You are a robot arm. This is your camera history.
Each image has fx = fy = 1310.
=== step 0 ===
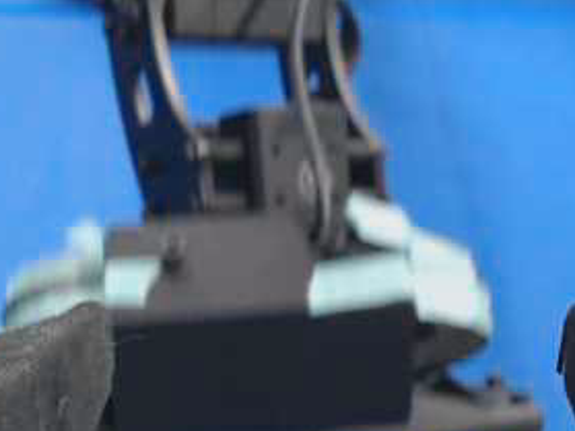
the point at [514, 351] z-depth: 502 mm.
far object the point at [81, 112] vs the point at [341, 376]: The point at [81, 112].
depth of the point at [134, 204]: 542 mm.
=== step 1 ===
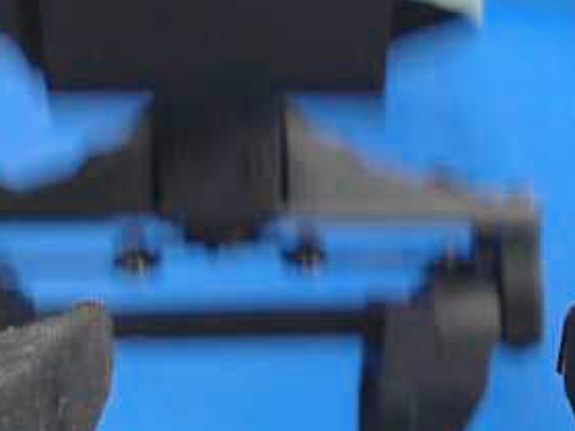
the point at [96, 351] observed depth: 160 mm.
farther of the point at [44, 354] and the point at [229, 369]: The point at [229, 369].
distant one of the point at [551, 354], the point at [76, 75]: The point at [551, 354].
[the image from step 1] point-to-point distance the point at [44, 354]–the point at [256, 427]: 338 mm.
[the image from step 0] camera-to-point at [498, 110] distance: 594 mm.
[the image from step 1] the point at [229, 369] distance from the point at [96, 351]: 331 mm.
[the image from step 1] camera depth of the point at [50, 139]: 567 mm.
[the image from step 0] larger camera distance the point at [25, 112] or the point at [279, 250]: The point at [25, 112].
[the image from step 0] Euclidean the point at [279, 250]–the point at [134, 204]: 298 mm.
